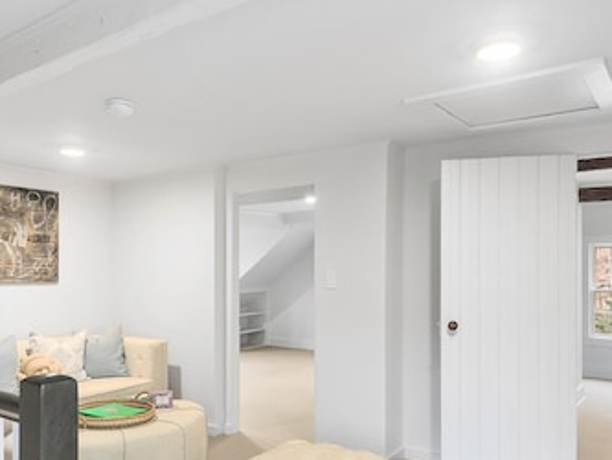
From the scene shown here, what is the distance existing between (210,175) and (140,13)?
2.84 metres

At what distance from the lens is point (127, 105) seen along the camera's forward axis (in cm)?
284

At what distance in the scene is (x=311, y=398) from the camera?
18.4 ft

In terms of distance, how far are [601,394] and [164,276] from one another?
4.83 meters

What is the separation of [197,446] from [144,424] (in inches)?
14.5

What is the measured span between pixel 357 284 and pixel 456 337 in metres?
0.73

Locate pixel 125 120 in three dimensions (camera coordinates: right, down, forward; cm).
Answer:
(-102, -61, 314)

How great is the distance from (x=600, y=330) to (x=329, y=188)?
16.7 feet

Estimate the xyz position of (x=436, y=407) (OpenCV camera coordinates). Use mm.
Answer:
(894, 1229, 3740)

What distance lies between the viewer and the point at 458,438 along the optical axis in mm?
3371

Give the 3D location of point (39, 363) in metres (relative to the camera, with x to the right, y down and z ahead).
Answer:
(-1.88, 0.94, 3.71)

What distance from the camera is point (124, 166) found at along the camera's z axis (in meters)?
4.39

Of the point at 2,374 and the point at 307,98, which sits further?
the point at 2,374

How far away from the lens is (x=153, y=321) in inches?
186

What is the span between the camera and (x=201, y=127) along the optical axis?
10.9 ft

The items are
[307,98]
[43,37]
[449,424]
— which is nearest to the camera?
[43,37]

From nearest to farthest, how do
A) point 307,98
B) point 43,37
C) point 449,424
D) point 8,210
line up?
point 43,37 < point 307,98 < point 449,424 < point 8,210

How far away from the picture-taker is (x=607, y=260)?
7.23 m

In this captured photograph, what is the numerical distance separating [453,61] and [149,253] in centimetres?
326

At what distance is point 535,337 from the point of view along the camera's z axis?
330 cm

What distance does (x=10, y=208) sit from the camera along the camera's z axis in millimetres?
4276

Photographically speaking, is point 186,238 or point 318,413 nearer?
point 318,413

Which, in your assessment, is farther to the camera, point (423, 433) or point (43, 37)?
point (423, 433)
